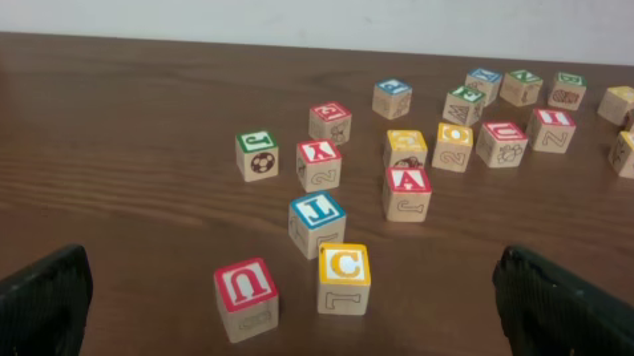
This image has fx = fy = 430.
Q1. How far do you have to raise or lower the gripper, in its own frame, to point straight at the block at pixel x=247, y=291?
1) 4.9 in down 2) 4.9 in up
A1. 1) 4.9 in down

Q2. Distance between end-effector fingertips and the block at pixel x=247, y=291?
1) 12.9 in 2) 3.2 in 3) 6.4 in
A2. 3) 6.4 in

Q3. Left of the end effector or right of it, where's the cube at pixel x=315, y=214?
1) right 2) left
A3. 1) right

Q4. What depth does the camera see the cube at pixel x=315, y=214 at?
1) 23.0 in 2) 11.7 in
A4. 2) 11.7 in

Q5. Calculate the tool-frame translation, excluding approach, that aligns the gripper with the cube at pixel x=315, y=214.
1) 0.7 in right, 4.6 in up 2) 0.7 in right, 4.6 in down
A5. 2) 0.7 in right, 4.6 in down

